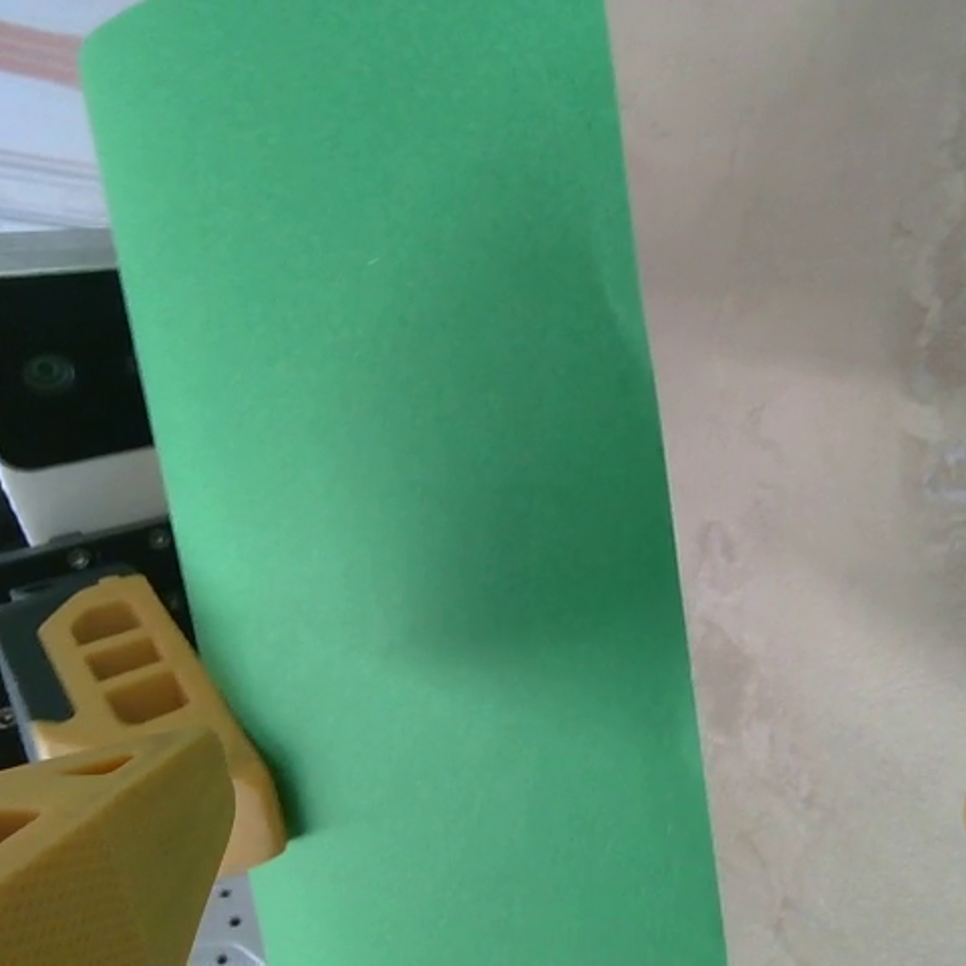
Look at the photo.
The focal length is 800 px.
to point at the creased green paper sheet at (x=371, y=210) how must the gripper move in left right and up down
Slide 2.8 cm left and 5.8 cm up.
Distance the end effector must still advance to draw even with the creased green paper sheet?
3.3 cm forward.
